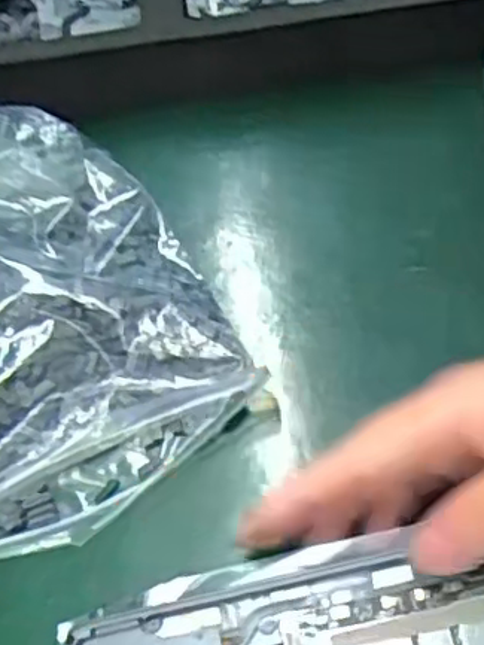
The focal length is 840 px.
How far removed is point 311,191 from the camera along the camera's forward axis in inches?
15.52

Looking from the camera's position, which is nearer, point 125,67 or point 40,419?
point 40,419

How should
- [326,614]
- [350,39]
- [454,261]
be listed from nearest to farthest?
[326,614]
[454,261]
[350,39]

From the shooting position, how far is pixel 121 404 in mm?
340

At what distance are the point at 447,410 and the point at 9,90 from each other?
272mm

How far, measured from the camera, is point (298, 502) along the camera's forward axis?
0.269m

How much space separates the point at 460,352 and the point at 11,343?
18.1 centimetres

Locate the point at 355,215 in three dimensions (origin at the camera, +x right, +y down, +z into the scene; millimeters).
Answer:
(52, -47, 390)

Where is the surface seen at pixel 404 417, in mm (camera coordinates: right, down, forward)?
(50, 30, 257)

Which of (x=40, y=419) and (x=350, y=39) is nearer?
(x=40, y=419)

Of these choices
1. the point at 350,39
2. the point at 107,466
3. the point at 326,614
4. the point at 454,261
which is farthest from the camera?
the point at 350,39

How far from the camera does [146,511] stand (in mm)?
325

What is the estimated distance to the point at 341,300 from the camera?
0.363 metres

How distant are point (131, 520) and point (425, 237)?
0.176 m

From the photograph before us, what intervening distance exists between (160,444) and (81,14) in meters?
0.222

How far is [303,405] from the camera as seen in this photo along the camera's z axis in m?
0.339

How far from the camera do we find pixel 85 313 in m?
0.350

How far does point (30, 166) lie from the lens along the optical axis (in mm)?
378

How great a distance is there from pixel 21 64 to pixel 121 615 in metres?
0.261

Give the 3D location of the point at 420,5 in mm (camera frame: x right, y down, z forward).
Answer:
(82, -141, 407)

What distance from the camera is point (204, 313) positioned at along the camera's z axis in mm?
352

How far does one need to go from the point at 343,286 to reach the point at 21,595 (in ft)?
0.594
